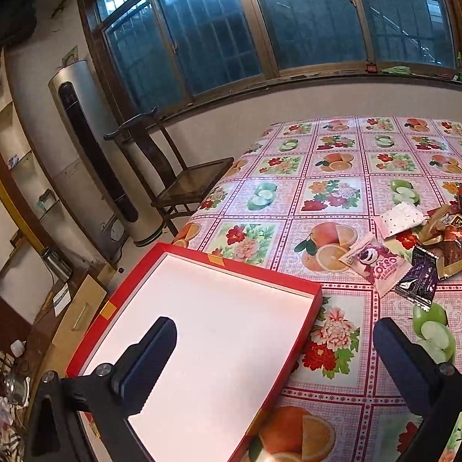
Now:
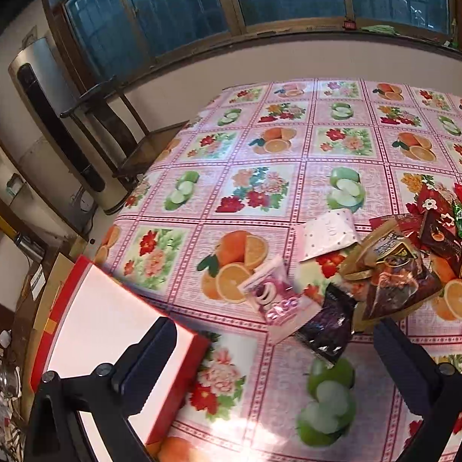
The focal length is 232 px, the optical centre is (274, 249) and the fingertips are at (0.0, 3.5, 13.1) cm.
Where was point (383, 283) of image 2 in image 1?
[454, 237]
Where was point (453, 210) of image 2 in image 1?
out of view
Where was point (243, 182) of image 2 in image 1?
[320, 190]
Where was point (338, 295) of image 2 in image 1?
[423, 254]
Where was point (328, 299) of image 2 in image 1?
[416, 258]
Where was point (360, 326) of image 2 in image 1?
[444, 271]
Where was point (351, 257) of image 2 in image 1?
[424, 229]
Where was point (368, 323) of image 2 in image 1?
[449, 268]
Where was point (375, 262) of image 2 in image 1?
[444, 225]
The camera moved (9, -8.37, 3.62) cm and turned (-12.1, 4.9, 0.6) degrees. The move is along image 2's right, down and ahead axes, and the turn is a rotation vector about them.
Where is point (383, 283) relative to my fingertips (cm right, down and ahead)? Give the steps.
Match in image 1: (454, 237)
Lens distortion: large, but it has little effect on this depth
With the camera's turn undone = (454, 237) rotated by (12.1, -4.9, -0.6) degrees = (429, 187)
Disparity in y = 187 - 283 = -96 px
Pixels from centre = 187 - 249 = -62 px
Depth = (focal length * move down - pixels from centre * move ahead) / disparity = (232 * (-8.37) - (-62) * 3.62) / (-96) = (-1941.84 - (-224.44)) / (-96) = -1717.4 / (-96) = 17.9 cm
Right of the camera ≈ 9.2 cm
Down from the camera ≈ 2.9 cm
From the fingertips = (right, down, depth) - fingertips = (9.2, 2.9, 17.9) - (0.0, 3.5, 13.1) = (9.2, -0.6, 4.8) cm
Between the fingers? no
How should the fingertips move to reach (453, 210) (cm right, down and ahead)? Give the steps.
Match in image 1: out of view, so can't triangulate
Depth ≈ 21.4 cm
Right of the camera ≈ 21.3 cm
Down from the camera ≈ -4.6 cm
From the fingertips = (right, down, depth) - fingertips = (21.3, -4.6, 21.4) - (0.0, 3.5, 13.1) = (21.3, -8.1, 8.3) cm
Between the fingers? no
